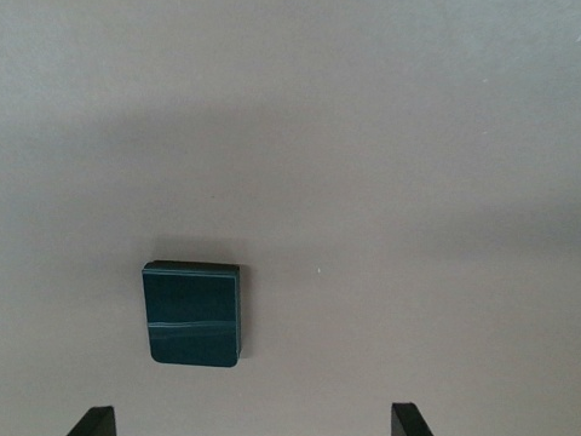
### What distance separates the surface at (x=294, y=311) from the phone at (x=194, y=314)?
~77mm

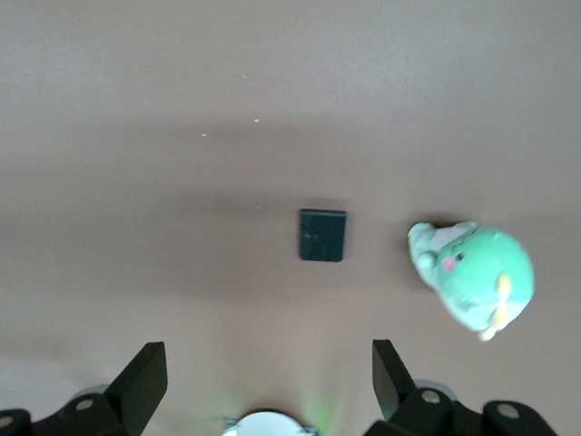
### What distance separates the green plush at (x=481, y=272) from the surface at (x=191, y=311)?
~482mm

